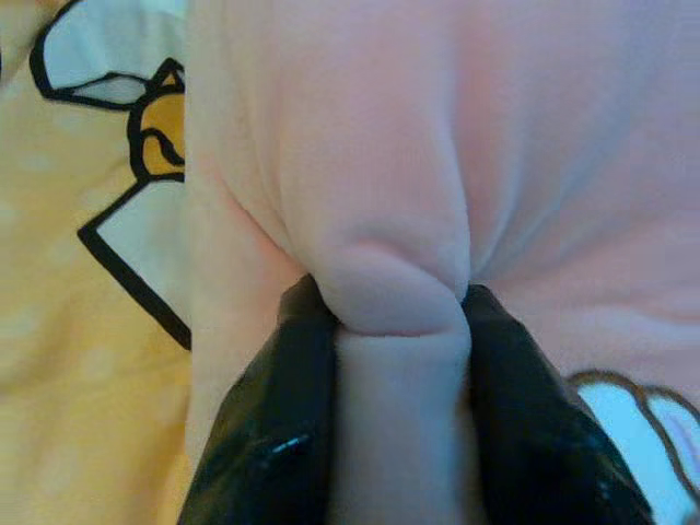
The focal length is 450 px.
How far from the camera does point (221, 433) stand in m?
0.062

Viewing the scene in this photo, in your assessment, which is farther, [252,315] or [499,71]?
[252,315]

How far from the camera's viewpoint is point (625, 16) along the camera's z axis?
7.1cm

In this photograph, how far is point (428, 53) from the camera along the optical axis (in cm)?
6.6

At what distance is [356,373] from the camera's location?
6.9 cm

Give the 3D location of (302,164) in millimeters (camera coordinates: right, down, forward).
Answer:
(-8, -16, 68)

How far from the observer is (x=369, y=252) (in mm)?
67

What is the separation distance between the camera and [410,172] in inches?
2.61

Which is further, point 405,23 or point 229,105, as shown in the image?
point 229,105

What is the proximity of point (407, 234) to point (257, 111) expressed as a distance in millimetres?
37

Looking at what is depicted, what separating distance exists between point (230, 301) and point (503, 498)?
7.6cm

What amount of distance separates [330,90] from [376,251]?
2.6 centimetres

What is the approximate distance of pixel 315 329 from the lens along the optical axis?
0.226 feet

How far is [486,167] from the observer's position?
7.5 centimetres

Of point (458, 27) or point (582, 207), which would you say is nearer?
point (458, 27)

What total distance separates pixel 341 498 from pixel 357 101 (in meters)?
0.059

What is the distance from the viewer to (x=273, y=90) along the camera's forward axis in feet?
0.241

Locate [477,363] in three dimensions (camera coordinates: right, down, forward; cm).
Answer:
(2.0, 1.5, 6.9)

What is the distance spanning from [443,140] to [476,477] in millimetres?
51

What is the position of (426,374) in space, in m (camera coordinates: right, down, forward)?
(0.012, 0.017, 0.069)
